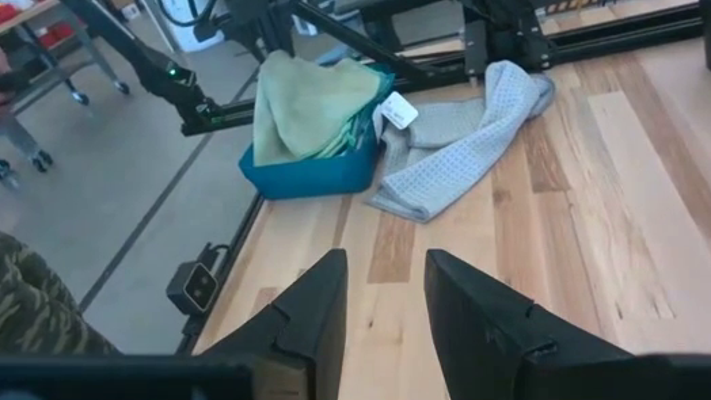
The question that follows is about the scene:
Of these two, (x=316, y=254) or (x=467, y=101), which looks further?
(x=467, y=101)

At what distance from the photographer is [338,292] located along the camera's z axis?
81 millimetres

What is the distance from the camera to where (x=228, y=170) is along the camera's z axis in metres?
2.57

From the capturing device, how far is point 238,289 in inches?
20.61

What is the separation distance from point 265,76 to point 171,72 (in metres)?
0.28

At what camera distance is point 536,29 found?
683 mm

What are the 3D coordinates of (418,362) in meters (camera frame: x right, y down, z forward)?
(0.055, 0.142, 0.389)

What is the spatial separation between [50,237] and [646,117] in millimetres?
2994

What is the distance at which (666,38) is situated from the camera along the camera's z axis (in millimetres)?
638

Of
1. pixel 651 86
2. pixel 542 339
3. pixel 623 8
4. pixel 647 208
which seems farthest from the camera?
pixel 623 8

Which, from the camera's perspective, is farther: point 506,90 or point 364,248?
point 506,90

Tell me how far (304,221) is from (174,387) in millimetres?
549

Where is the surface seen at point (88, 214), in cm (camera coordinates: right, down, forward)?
(-164.3, 9.2, 265.0)

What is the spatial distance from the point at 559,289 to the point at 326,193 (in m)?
0.32

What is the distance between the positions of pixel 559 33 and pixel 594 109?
0.21m

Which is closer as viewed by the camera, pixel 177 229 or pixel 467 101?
pixel 467 101

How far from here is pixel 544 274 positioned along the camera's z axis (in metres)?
0.42

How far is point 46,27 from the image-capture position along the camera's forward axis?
3681 millimetres

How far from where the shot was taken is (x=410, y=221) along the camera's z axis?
52.2 cm

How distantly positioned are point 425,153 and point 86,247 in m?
2.40

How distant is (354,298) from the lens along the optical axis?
0.46 m

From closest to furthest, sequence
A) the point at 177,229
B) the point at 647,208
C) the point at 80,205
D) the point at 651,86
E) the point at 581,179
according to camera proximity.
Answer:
the point at 647,208 < the point at 581,179 < the point at 651,86 < the point at 177,229 < the point at 80,205

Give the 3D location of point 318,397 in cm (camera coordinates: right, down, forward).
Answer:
(-0.6, 2.9, 6.5)
